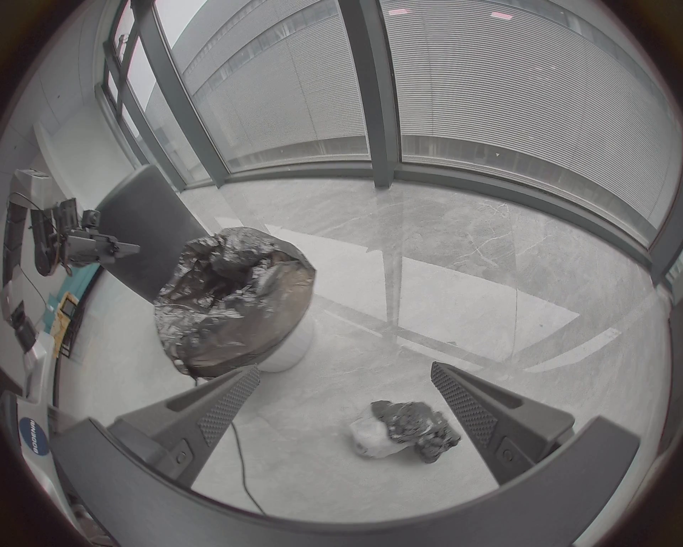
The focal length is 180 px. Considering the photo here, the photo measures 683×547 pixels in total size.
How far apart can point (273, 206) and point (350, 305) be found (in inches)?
26.25

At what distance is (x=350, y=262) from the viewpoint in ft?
1.676

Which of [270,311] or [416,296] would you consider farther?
[416,296]

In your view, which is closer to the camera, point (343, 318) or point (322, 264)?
point (343, 318)

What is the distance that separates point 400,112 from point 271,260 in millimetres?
731

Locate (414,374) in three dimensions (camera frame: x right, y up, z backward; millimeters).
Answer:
(144, -193, -319)

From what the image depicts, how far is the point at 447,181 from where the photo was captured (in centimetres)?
60.7

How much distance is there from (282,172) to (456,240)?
3.412 ft

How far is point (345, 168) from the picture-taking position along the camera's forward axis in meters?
0.816

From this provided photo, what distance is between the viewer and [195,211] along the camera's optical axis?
122.1cm

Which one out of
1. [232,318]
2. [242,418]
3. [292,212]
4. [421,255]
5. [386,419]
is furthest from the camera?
[292,212]

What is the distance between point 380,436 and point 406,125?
2.945 ft

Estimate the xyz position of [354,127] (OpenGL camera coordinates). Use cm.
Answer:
(5.9, 65.1, -67.9)

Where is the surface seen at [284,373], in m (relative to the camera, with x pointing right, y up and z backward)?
(-0.128, -0.221, -0.375)

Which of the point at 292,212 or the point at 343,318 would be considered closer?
the point at 343,318

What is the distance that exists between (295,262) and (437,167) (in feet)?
2.399

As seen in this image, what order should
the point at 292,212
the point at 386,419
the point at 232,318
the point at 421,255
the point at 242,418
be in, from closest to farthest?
the point at 232,318 < the point at 386,419 < the point at 242,418 < the point at 421,255 < the point at 292,212

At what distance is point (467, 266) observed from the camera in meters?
0.416

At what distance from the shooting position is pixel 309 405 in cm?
32.7

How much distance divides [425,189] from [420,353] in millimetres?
595

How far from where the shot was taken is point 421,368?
0.322m

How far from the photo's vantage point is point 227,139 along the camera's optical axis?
1049 mm

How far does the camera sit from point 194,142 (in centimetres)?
102.3
